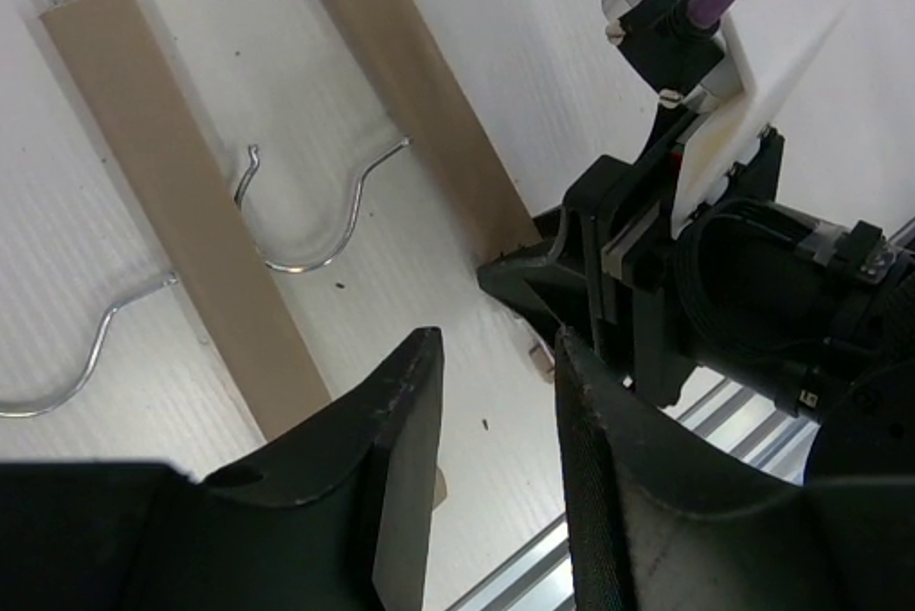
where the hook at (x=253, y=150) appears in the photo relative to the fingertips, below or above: above
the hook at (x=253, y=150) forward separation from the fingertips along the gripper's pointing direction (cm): 11.6
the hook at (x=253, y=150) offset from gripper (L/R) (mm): left by 90
